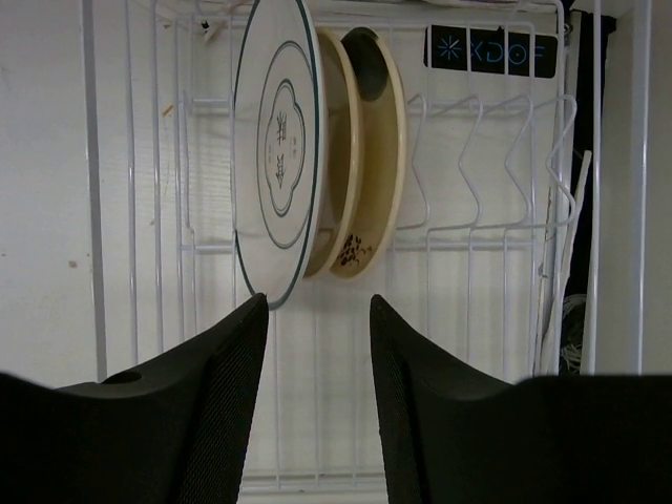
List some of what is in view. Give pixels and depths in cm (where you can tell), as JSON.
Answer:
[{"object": "tan plate", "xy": [373, 159], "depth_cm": 21.7}, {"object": "white wire dish rack", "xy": [473, 273]}]

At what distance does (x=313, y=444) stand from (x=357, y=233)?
207mm

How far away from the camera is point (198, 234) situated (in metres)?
0.33

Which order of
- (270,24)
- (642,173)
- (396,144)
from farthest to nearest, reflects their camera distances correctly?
(642,173) → (270,24) → (396,144)

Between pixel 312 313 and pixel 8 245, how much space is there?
251 millimetres

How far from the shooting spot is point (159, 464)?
0.06 meters

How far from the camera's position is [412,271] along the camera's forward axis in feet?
1.12

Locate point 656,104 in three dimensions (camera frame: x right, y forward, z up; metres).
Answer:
(0.238, 0.302, 0.114)

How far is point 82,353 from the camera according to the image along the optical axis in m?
0.34

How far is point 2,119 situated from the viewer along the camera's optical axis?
32.2cm

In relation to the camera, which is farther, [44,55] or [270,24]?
[44,55]

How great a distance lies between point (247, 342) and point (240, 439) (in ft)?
0.08

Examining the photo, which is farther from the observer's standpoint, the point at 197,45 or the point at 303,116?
the point at 197,45

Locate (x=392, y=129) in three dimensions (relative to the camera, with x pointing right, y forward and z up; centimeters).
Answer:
(2.7, 20.2, 6.3)

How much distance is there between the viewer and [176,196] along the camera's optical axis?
33.0 centimetres

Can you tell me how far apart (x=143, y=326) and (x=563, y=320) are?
0.35 metres

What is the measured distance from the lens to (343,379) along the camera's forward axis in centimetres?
34.5

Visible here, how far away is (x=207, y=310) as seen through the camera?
0.34 m
